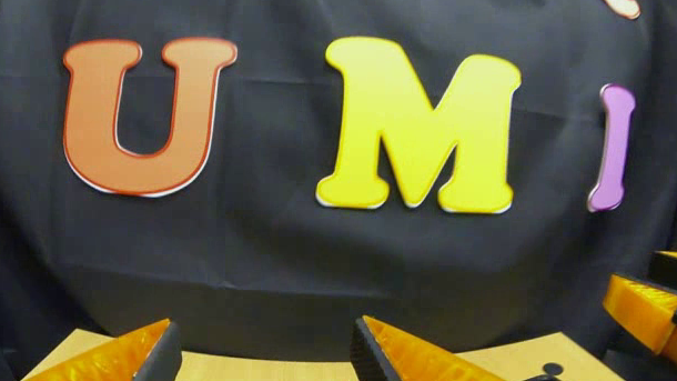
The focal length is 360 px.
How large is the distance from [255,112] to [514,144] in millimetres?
432

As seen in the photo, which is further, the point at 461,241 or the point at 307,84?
the point at 461,241

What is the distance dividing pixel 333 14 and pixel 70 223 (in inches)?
22.77

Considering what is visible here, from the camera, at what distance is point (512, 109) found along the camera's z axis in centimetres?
54.8

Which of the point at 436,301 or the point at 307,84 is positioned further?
the point at 436,301

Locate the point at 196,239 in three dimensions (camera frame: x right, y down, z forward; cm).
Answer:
(-21.1, 8.6, 49.9)

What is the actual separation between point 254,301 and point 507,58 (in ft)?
2.086

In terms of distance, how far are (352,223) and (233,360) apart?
34.3 cm

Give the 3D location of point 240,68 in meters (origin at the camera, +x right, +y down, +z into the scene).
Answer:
(-0.140, -0.207, 0.482)

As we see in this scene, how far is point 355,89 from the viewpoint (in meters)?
0.506

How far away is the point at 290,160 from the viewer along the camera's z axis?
0.506 m

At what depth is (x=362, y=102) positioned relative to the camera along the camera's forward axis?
0.510 m

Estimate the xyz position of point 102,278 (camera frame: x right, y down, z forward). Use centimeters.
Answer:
(-38.5, 17.3, 47.8)

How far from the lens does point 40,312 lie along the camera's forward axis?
46.5 cm

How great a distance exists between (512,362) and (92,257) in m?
0.820

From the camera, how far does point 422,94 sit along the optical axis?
52.1 cm

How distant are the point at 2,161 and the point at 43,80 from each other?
17.9 centimetres

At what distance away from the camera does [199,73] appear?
18.58 inches

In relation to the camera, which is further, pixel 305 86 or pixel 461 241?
pixel 461 241

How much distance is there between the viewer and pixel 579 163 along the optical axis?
1.860 feet

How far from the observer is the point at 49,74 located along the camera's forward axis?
423 millimetres
